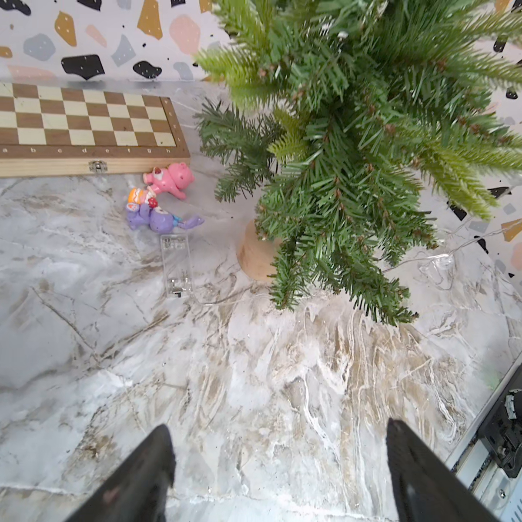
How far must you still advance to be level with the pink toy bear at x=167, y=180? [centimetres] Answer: About 35.4 cm
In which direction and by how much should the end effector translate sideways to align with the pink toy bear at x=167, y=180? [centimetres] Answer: Left by 16.0 cm
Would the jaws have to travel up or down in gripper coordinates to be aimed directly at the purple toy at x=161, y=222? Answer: Down
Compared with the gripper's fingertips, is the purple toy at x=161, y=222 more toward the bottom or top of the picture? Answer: Top
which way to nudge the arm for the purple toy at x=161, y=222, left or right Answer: Left
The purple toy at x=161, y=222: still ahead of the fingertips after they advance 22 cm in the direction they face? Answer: Yes
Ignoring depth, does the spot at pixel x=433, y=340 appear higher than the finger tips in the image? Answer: Yes
